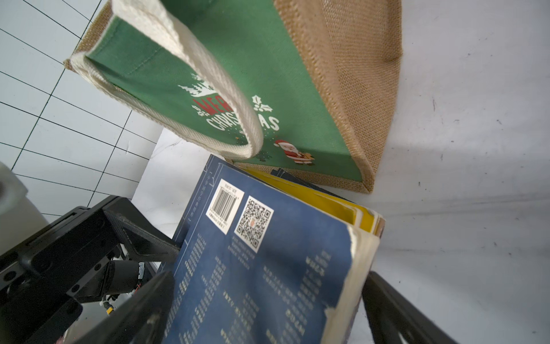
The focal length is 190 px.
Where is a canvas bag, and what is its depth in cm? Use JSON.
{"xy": [270, 81], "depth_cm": 12.8}
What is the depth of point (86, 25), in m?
0.523
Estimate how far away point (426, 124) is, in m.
0.209
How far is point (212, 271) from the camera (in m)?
0.126
